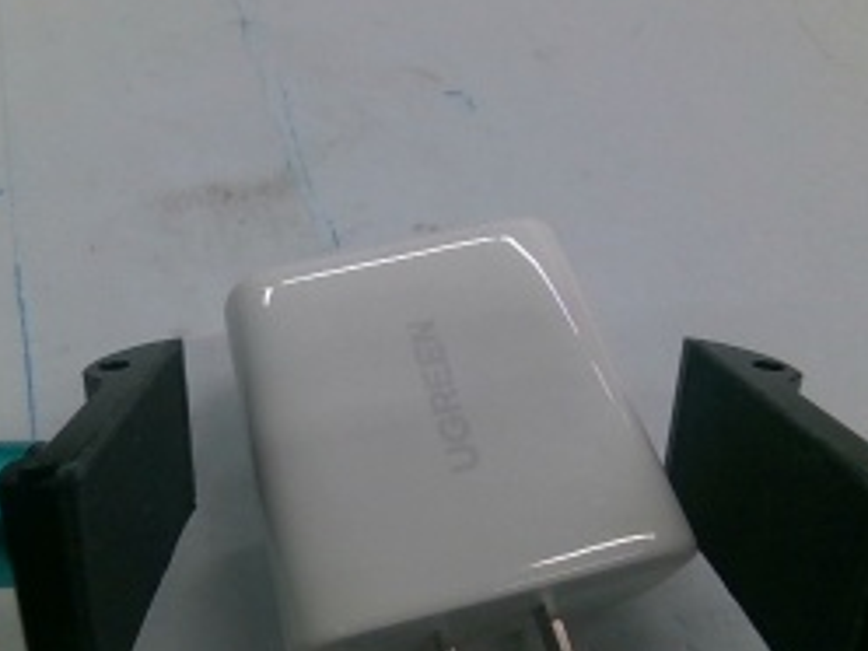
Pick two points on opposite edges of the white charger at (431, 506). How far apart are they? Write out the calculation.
True size ≈ 4.5 cm
Edge pixels: (270, 538), (659, 463)
Size in the image = √((659 - 270)² + (538 - 463)²) = 396 px
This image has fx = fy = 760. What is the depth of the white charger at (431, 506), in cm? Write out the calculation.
Depth = focal length · true size / size in the image = 760 · 4.5 / 396 = 8.6 cm
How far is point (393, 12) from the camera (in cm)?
17.0
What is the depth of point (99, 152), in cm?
15.1
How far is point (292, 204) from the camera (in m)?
0.143
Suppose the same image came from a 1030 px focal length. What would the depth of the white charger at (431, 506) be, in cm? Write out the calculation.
Depth = focal length · true size / size in the image = 1030 · 4.5 / 396 = 11.7 cm
